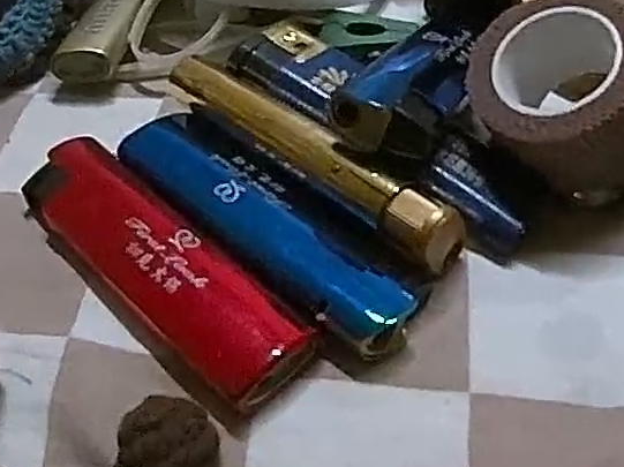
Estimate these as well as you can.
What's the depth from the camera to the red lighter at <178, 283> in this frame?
5 inches.
